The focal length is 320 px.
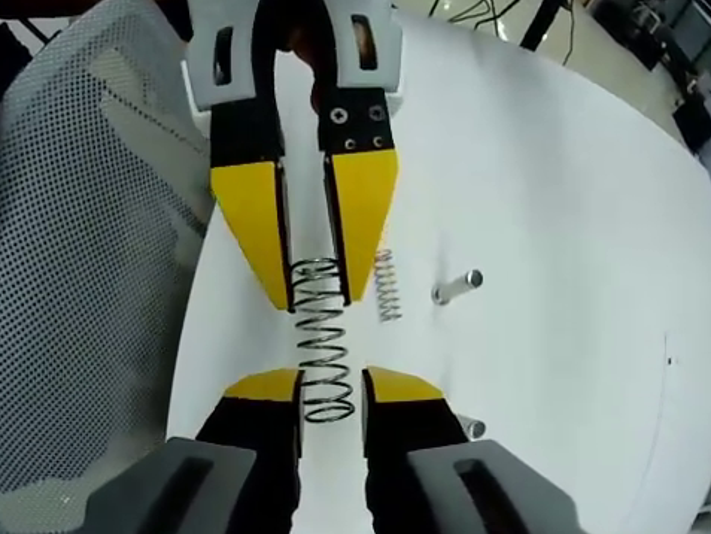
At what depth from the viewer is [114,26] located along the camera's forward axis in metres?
0.114

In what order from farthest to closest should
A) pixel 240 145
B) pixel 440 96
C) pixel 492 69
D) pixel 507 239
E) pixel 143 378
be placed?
pixel 492 69 > pixel 440 96 > pixel 507 239 > pixel 143 378 > pixel 240 145

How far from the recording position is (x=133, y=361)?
19.7cm

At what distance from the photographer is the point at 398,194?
26.4 cm

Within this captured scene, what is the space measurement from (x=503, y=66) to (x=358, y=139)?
409mm

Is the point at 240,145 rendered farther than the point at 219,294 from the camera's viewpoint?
No

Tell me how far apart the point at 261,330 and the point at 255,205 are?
0.138 m

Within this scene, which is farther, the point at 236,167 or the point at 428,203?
the point at 428,203

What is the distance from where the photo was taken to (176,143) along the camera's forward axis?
0.716 ft

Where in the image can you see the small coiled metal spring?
(324, 333)

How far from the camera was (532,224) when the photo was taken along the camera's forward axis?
0.276m

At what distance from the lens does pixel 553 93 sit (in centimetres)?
35.3

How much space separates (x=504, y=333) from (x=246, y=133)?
0.240 m

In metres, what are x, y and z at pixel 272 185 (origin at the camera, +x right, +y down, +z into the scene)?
(-0.028, -0.027, 0.102)

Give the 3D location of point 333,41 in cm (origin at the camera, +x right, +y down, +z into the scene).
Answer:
(-0.6, -7.8, 9.0)

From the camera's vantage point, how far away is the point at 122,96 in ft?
0.498

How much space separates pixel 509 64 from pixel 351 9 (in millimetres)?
409

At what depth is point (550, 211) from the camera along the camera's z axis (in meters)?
0.285
